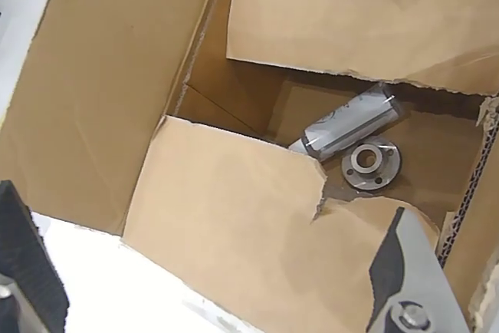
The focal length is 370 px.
In terms of depth, which comes first from the camera: the round metal flange at (373, 163) or the box at (193, 37)? -> From the camera's viewpoint, the closer of the round metal flange at (373, 163) and the box at (193, 37) is the box.
What gripper opening do I need for the round metal flange at (373, 163)? -> The breadth of the round metal flange at (373, 163) is about 5.7 centimeters.
